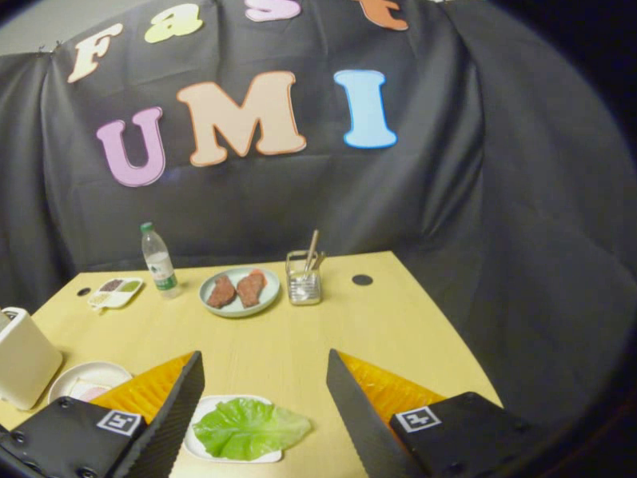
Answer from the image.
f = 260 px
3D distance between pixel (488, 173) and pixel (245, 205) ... 35.6 in
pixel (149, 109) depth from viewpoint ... 25.5 in
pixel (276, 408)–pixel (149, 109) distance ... 39.9 in
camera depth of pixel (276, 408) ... 12.4 in
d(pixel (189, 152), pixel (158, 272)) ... 18.1 in
